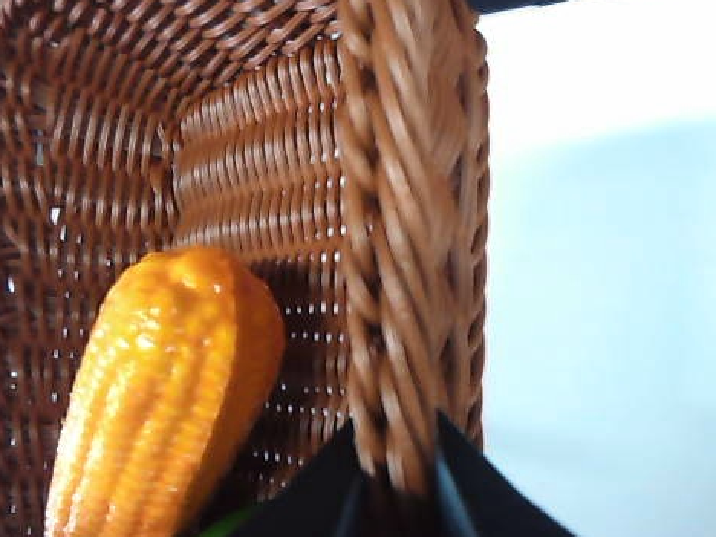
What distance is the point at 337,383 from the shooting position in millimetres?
199

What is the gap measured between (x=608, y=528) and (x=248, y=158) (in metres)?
0.209

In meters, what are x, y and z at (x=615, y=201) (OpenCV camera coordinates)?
(0.135, -0.035, 0.356)

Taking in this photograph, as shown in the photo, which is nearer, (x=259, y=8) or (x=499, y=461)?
(x=259, y=8)

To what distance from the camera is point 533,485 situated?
0.310m

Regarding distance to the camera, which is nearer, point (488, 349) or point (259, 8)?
point (259, 8)

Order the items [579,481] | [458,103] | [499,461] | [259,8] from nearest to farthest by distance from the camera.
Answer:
[458,103] < [259,8] < [579,481] < [499,461]

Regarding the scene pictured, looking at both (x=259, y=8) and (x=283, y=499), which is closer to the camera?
(x=283, y=499)

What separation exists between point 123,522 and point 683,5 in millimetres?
389

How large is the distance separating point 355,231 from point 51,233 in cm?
17.4

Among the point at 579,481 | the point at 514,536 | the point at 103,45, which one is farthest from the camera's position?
the point at 579,481

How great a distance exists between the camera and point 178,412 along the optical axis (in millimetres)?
179

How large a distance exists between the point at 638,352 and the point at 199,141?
0.692ft

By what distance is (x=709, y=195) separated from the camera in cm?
32.5

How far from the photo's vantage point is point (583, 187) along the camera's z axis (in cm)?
37.3

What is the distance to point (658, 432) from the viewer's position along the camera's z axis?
28.7cm

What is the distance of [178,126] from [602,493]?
230 millimetres

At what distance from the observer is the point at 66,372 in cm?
24.5

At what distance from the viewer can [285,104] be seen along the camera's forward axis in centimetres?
22.8

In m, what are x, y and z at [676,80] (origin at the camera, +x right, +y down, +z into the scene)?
(0.172, -0.102, 0.369)

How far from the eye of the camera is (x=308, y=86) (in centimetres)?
22.2

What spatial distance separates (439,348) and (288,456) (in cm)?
10.9

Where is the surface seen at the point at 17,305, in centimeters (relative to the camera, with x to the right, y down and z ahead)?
(-11.3, 1.2, 23.8)
